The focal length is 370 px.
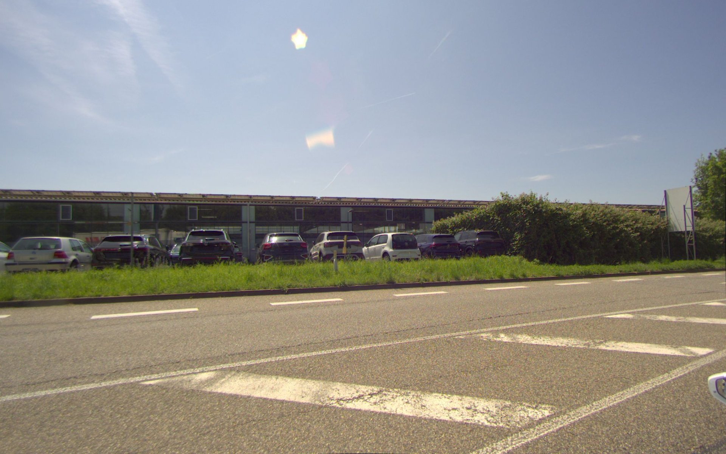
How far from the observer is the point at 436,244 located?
1669cm

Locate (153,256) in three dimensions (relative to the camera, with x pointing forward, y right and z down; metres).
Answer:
(11.27, -6.43, 0.79)

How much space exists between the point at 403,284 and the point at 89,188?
26.0 meters

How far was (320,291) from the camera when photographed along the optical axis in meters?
8.97

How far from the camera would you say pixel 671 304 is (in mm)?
7823

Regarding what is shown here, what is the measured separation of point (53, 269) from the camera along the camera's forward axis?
9.64 m

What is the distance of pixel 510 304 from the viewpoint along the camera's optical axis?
7481 mm

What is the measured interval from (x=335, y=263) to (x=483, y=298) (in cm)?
486

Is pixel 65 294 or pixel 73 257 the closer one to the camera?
pixel 65 294

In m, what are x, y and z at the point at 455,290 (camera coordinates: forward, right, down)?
(9.24, 2.23, 1.44)

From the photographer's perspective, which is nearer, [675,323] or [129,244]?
[675,323]

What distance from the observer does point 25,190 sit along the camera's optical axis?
2638 cm

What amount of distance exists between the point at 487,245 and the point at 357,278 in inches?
365

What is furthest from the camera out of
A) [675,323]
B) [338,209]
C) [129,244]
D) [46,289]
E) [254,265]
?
[338,209]

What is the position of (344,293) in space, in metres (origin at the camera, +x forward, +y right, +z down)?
(8.63, -0.50, 1.40)

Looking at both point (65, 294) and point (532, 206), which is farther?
point (532, 206)

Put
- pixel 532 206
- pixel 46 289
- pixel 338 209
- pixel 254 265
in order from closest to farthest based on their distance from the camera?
1. pixel 46 289
2. pixel 254 265
3. pixel 532 206
4. pixel 338 209

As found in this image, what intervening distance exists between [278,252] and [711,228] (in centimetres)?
2644

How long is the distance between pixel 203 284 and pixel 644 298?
1011 centimetres

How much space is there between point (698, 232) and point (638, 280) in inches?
611

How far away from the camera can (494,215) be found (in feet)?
64.0

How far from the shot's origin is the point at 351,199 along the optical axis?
30.3m

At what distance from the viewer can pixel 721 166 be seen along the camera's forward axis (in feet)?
86.1
